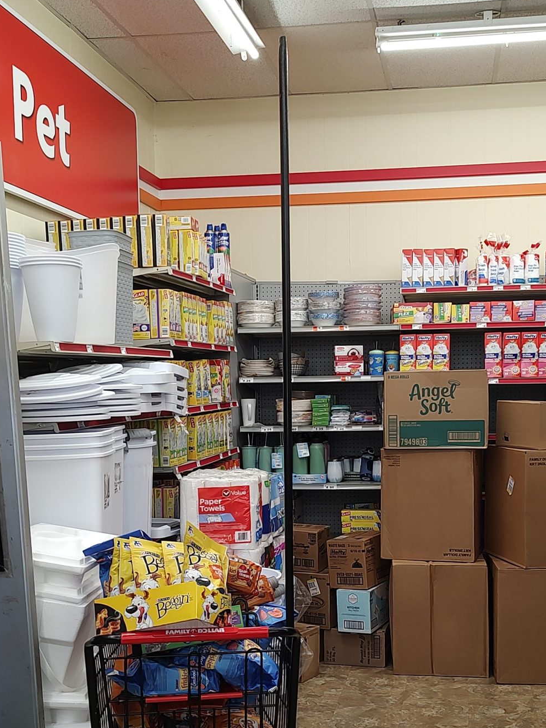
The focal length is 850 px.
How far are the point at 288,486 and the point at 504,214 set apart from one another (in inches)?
170

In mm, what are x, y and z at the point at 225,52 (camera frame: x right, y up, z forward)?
(-277, 1854, 5410)

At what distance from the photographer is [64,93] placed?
15.9 ft

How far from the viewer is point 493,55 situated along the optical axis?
5.43 m

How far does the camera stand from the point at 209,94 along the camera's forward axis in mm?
6227

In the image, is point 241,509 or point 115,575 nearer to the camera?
point 115,575

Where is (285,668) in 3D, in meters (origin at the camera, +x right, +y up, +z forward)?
(0.03, -0.77, 2.06)

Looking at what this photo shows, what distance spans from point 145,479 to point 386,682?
189 centimetres

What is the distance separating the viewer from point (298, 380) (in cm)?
565

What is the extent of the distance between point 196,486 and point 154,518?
0.54 meters

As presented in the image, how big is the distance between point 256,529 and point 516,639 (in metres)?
1.60

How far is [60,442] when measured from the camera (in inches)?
107

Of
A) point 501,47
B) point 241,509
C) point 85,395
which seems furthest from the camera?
point 501,47

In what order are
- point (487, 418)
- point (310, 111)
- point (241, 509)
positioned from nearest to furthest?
point (241, 509) → point (487, 418) → point (310, 111)

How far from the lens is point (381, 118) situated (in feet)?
20.2

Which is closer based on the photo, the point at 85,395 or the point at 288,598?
the point at 288,598

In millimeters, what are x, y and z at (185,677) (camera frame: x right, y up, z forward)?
(-219, -783, 2046)

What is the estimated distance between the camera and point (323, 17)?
506cm

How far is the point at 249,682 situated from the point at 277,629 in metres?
0.21

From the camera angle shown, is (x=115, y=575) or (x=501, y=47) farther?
(x=501, y=47)

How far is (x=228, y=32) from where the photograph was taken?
4.60 metres

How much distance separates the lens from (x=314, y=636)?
14.7 ft

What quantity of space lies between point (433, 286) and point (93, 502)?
323cm
